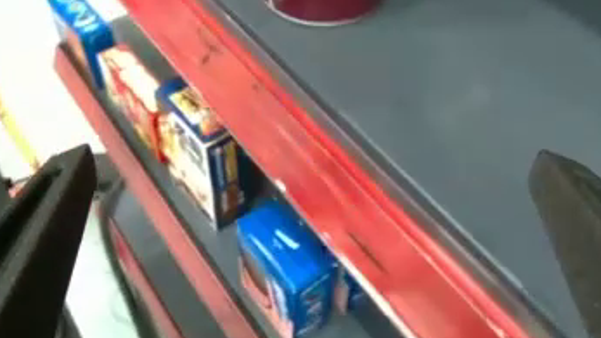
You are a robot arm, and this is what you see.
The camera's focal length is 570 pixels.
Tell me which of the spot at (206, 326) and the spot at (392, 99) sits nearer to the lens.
The spot at (392, 99)
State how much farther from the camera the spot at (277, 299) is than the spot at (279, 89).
Approx. 10.6 inches
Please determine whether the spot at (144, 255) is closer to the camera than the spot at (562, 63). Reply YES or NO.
NO
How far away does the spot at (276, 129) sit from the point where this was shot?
Approx. 10.4 inches
